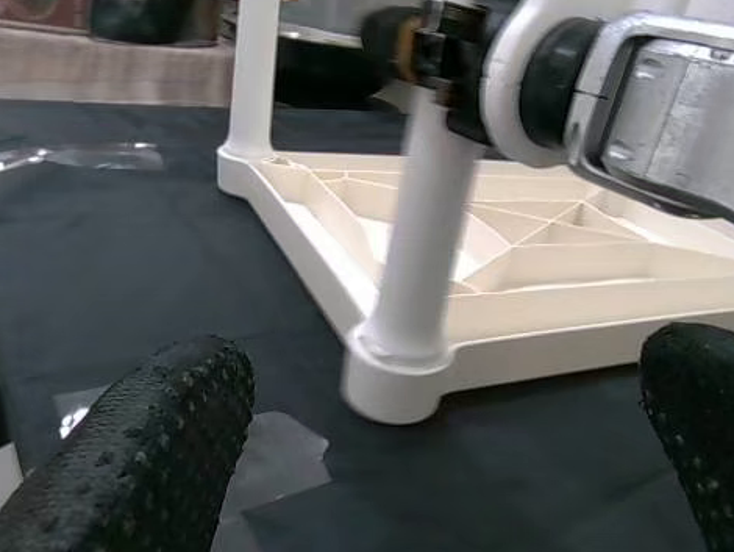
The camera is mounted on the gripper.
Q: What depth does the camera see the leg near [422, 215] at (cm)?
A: 26.8 cm
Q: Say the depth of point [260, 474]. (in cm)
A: 26.1 cm
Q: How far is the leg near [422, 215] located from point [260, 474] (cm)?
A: 12.6 cm
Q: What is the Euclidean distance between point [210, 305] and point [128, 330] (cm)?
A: 5.1 cm
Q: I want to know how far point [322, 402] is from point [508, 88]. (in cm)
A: 17.0 cm
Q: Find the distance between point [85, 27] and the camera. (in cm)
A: 108.9 cm
